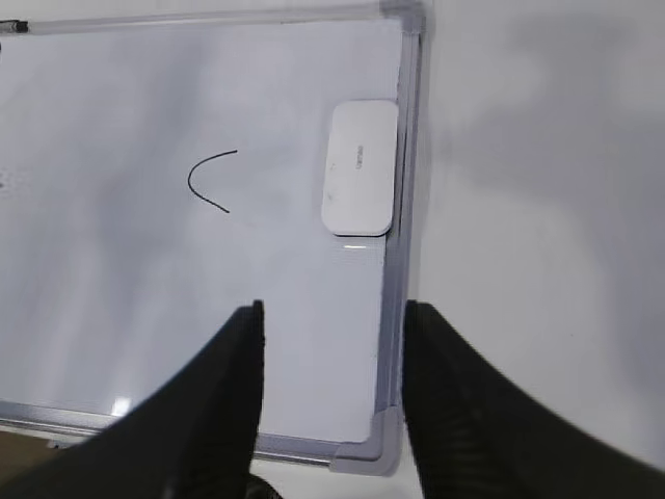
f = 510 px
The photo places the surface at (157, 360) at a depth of 44.3cm.
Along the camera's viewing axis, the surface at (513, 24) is 52.0cm out.
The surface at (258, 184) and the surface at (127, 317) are 17.0cm apart.
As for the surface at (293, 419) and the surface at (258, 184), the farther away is the surface at (258, 184).
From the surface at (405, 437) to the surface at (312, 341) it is 10.4cm.
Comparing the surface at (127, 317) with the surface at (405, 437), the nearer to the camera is the surface at (405, 437).
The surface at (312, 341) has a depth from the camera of 42.5cm.
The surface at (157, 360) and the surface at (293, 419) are 13.3cm apart.
